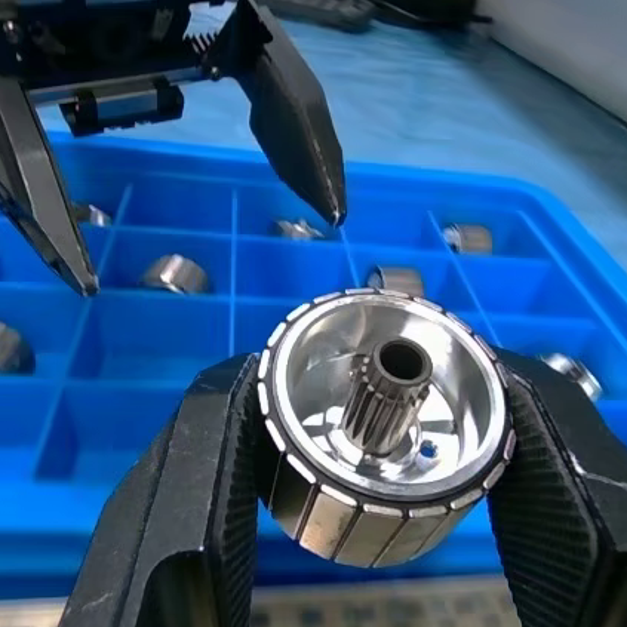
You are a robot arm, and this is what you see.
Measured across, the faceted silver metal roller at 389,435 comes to 0.033 m.
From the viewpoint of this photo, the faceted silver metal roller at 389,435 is 0.080 m away.
